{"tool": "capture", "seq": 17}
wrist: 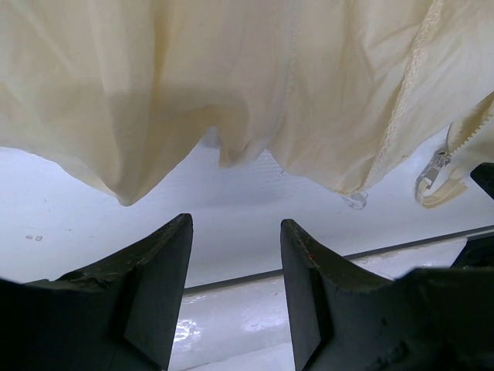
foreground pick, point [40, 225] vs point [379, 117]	point [379, 117]
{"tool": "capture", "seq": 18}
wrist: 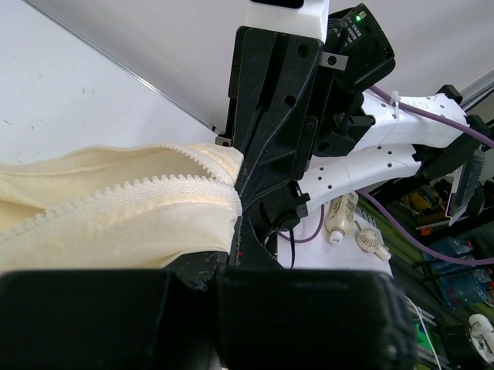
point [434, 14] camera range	0.587 meters
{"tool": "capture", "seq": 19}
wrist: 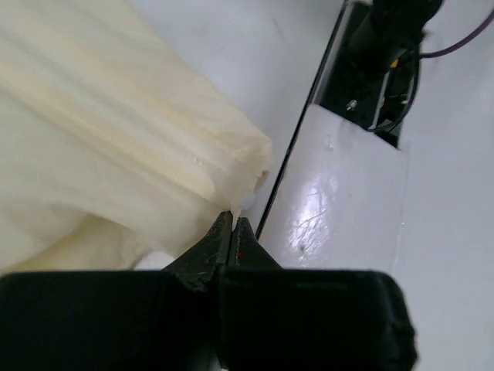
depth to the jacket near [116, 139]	0.252 meters
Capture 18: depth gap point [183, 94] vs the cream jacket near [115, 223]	0.622 meters
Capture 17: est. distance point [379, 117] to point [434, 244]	0.228 meters
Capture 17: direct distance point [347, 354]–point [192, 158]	0.143 meters
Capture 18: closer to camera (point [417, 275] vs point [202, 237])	point [202, 237]
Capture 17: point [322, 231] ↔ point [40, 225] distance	0.206 meters
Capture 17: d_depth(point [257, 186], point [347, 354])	0.149 meters
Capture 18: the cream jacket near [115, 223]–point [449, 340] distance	1.103 meters
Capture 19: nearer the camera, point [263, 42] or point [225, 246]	point [225, 246]
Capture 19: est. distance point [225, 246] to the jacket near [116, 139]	0.191 meters
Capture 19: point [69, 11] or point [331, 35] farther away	point [331, 35]
